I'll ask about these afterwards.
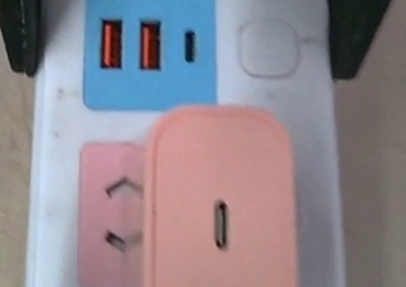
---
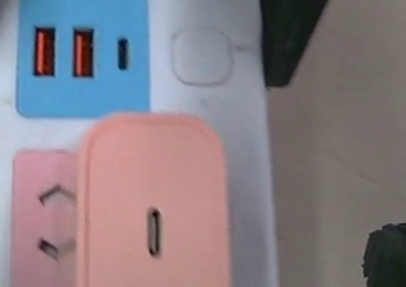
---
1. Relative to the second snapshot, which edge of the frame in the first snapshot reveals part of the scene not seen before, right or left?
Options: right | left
left
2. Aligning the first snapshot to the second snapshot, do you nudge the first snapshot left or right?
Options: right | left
left
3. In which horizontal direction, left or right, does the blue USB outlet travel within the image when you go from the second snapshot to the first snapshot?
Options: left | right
right
